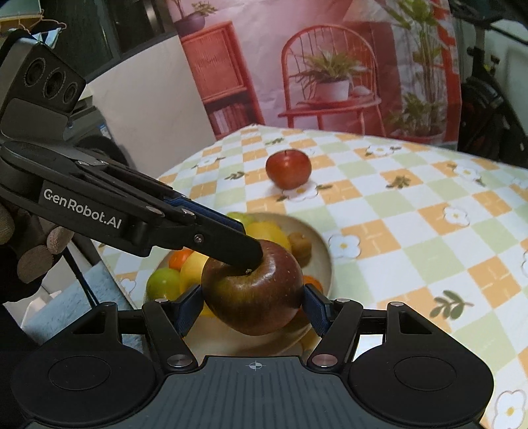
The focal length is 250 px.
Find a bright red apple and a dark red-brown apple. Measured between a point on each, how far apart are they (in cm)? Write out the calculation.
Bright red apple: pixel (288, 169), depth ≈ 34.8 cm
Dark red-brown apple: pixel (257, 303), depth ≈ 11.9 cm
Gap in the image plane ≈ 13.5 cm
Depth gap = 34.8 - 11.9 = 22.9 cm
Total distance = √(gap in the image plane² + depth gap²) = √(13.5² + 22.9²) = 26.6 cm
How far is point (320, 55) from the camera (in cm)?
75.9
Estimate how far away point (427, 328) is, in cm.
6.3
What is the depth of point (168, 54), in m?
0.97
